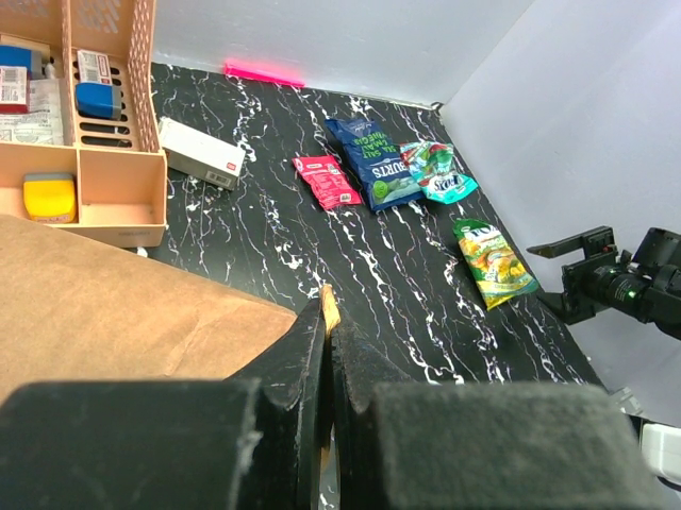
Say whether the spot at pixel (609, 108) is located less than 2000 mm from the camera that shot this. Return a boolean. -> True
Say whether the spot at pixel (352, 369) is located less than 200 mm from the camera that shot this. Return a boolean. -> True
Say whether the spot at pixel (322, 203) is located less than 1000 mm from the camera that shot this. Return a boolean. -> True
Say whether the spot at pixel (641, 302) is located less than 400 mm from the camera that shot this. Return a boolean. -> False
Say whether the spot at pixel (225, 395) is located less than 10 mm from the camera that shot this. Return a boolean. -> False
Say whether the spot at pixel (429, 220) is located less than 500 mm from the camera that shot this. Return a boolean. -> False
